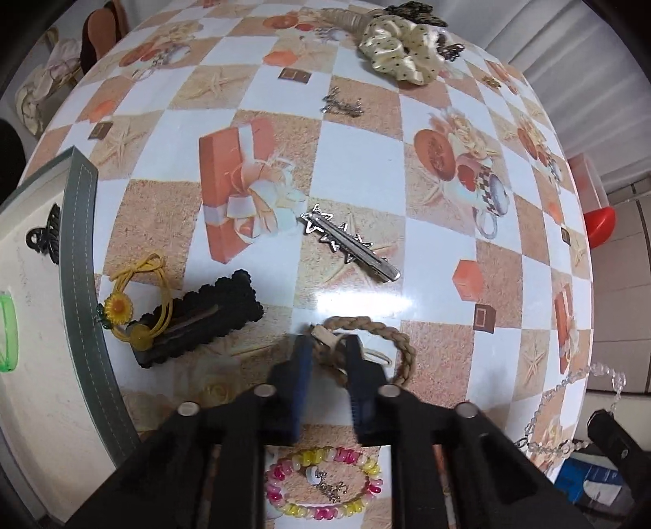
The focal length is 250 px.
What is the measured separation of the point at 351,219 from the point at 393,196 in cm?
3.6

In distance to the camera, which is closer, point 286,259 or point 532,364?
point 286,259

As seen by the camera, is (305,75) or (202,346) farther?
(305,75)

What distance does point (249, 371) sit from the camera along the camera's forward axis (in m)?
0.124

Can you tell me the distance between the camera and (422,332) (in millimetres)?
147

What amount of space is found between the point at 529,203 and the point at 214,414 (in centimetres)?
30.8

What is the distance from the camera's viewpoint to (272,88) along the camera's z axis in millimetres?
153

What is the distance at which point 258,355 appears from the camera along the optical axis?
0.415 ft

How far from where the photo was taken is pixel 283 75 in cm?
15.8

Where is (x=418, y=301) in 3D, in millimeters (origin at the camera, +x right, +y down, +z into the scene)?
(56, 14, 149)

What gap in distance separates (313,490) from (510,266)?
22.6 centimetres

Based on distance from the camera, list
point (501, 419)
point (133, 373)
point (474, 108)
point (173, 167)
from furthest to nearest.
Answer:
point (474, 108) > point (501, 419) > point (173, 167) > point (133, 373)

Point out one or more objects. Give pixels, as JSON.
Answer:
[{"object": "tray", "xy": [81, 265]}, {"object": "braided clip", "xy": [366, 346]}]

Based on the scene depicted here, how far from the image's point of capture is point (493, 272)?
0.167m

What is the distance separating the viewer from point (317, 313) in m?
0.136

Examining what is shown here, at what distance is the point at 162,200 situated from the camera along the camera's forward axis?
0.414 ft

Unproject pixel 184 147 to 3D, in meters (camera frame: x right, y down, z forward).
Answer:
(-0.097, -0.089, 0.133)

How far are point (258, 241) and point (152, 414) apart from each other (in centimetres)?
12.5
